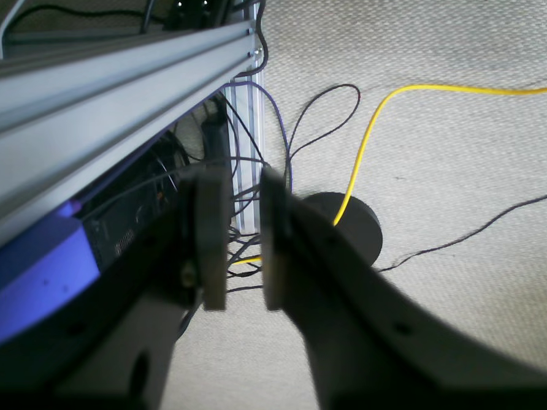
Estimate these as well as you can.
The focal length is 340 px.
Question: The metal rail at (31, 105) from the spot at pixel (386, 146), distance?
A. 0.60 metres B. 0.32 metres C. 2.09 metres D. 1.12 metres
Answer: A. 0.60 metres

Question: Which is the more faraway one, the metal rail at (31, 105) or the spot at pixel (386, 146)?
A. the metal rail at (31, 105) B. the spot at pixel (386, 146)
Answer: B. the spot at pixel (386, 146)

Question: What distance is the spot at pixel (371, 61) from the camera at?
A. 1.20 metres B. 0.58 metres C. 2.50 metres D. 0.28 metres
Answer: B. 0.58 metres

Question: i need the depth for the spot at pixel (489, 227)
A. 1.44 metres B. 0.71 metres
Answer: B. 0.71 metres

Question: Say the depth of the spot at pixel (288, 211).
A. 0.09 metres B. 0.06 metres
Answer: A. 0.09 metres

Question: Depth estimate for the spot at pixel (226, 162), please.
A. 0.30 metres B. 0.14 metres C. 0.66 metres
Answer: C. 0.66 metres

